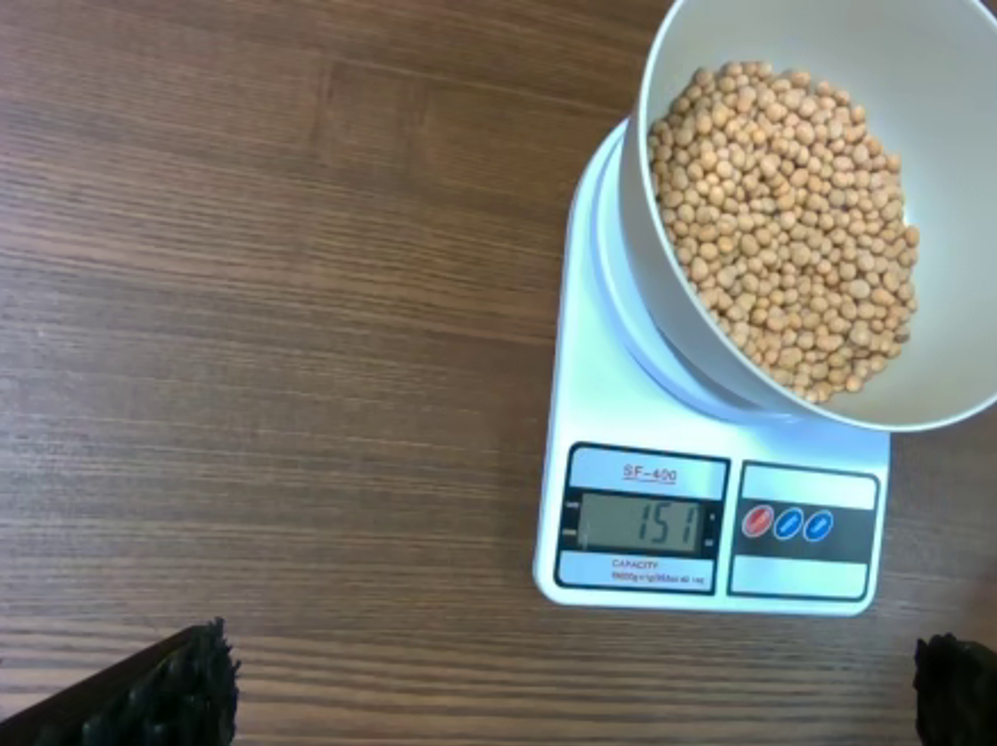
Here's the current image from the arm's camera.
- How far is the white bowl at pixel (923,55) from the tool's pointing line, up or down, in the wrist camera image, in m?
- 0.071 m up
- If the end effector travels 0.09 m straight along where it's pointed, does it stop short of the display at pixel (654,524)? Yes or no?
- Yes
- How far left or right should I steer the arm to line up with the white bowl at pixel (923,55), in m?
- 0.124 m right
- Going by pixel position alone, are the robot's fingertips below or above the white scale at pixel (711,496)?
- Below
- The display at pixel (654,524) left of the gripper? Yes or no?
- No
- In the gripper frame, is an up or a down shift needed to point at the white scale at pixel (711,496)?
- Down
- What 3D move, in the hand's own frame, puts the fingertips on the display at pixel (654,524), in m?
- 0.023 m right, 0.095 m down, 0.169 m forward
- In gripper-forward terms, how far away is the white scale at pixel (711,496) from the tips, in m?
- 0.180 m
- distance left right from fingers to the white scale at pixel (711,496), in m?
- 0.046 m right
